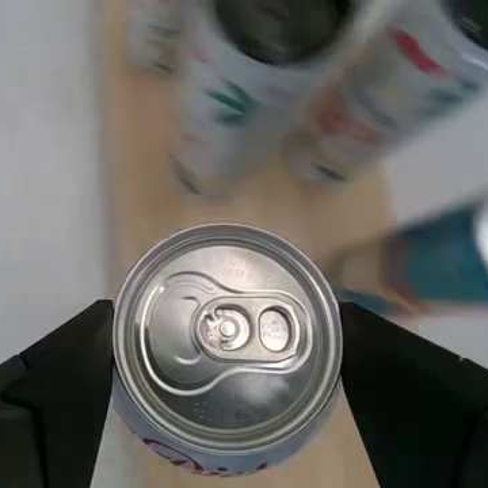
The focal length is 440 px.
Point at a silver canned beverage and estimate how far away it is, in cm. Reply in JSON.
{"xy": [449, 45], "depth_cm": 16.5}
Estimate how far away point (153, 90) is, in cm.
31.1
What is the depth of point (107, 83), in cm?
30.9
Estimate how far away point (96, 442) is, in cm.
9.0
